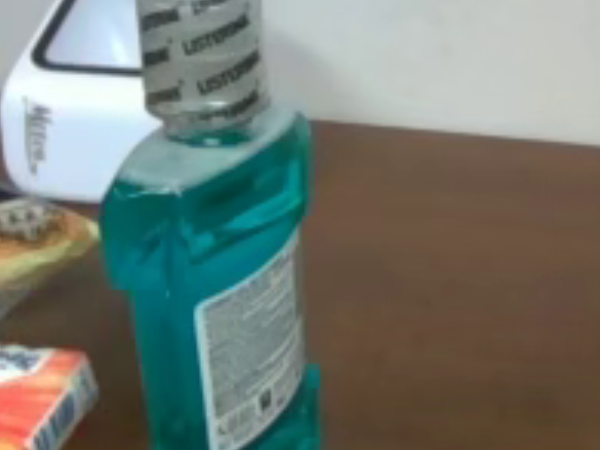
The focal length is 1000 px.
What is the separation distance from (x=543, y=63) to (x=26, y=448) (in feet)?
1.245

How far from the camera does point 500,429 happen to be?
0.375m

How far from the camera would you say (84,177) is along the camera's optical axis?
0.548 m

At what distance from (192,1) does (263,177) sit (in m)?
0.051

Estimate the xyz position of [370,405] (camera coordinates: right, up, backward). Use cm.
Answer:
(2.9, -7.1, -39.4)

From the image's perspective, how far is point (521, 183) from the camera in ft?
1.853

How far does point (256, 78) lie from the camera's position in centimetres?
28.6

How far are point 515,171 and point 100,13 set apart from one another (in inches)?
9.62

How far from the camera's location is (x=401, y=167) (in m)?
0.586

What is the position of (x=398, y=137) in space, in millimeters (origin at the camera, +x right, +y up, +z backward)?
(63, 55, -628)

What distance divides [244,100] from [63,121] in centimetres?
27.7

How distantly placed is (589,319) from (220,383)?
20.4 centimetres

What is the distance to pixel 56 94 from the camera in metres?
0.538

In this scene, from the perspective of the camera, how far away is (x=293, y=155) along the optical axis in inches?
11.72

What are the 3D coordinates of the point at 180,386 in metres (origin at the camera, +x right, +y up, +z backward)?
(-0.033, -0.047, -0.302)

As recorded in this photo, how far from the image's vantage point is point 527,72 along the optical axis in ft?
1.967

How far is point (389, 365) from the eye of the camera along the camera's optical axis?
1.366 ft
